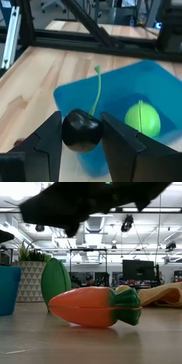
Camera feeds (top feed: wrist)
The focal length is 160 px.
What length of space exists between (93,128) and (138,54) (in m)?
0.353

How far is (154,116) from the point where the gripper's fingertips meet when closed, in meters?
0.158

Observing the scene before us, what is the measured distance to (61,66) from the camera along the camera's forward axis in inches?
15.16

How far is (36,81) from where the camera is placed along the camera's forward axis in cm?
34.0

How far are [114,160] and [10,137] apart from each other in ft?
0.703

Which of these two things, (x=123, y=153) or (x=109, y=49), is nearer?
(x=123, y=153)

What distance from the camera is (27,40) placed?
16.94 inches

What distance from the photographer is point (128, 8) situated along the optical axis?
2312 mm

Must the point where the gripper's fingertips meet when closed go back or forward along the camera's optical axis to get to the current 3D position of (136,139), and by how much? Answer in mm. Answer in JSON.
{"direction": "back", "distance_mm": 38}

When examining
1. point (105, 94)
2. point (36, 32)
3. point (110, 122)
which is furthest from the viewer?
point (36, 32)

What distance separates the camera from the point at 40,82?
1.115 feet

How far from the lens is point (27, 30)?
410 millimetres

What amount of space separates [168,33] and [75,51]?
21.4 cm

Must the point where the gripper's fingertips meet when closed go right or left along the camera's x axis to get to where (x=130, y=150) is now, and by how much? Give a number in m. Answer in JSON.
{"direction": "right", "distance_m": 0.020}

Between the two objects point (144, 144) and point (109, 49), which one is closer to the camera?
point (144, 144)

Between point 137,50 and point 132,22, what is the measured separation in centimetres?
179.7

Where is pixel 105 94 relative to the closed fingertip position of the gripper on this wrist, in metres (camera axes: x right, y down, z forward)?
(0.029, -0.011, 0.186)

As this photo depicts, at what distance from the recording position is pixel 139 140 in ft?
0.235

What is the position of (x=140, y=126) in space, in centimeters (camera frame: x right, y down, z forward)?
(6.6, 4.7, 23.0)

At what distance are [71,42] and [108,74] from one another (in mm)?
214

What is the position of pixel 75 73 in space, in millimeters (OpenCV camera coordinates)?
(-34, -39, 367)

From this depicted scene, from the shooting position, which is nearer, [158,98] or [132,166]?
[132,166]

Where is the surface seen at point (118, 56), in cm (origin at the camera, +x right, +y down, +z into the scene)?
(6.7, -8.5, 42.0)

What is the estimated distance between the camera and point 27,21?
39.4 cm

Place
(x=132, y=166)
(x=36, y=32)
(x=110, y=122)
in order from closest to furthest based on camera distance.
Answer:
(x=132, y=166), (x=110, y=122), (x=36, y=32)

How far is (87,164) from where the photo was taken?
7.67 inches

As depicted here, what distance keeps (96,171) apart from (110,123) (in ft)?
0.438
